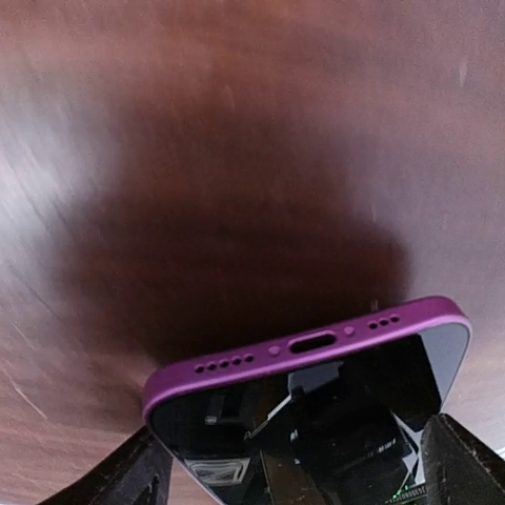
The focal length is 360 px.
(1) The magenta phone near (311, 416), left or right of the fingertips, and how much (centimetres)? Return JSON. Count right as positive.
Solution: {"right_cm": 0.3}
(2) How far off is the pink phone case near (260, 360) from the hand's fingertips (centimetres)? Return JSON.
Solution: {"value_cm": 4.3}
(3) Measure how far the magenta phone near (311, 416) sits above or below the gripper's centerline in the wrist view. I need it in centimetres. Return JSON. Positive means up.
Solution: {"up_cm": 2.5}
